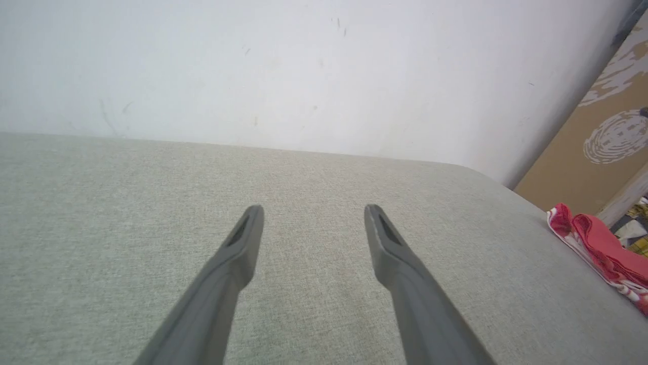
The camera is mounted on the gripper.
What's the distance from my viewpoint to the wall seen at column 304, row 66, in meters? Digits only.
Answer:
0.507
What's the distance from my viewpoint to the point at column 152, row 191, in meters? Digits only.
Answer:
0.233
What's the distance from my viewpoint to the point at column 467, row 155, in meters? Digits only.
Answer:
0.821
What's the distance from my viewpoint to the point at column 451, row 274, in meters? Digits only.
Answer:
0.236
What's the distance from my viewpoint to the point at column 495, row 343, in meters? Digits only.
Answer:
0.190
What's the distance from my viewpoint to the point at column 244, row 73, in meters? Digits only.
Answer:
0.479
